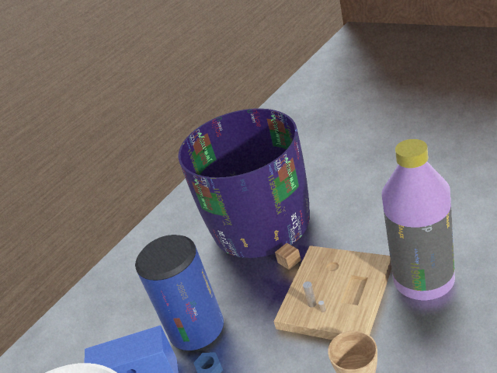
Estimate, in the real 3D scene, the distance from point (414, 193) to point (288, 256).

20.2 centimetres.

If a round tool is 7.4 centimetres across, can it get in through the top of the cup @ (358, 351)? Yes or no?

No.

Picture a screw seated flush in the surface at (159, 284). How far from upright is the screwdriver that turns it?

90 deg.

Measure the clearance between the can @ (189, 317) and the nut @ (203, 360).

1.5 centimetres.

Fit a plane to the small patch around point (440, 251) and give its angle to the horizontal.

90 deg.

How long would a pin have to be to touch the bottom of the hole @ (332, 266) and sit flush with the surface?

0.3 centimetres.

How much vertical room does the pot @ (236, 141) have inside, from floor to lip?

13.2 centimetres.

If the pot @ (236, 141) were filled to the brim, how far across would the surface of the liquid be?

14.5 centimetres.

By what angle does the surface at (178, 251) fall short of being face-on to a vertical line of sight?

0 deg.

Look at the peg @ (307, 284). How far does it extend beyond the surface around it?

3.1 centimetres.

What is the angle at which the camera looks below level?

36 deg.

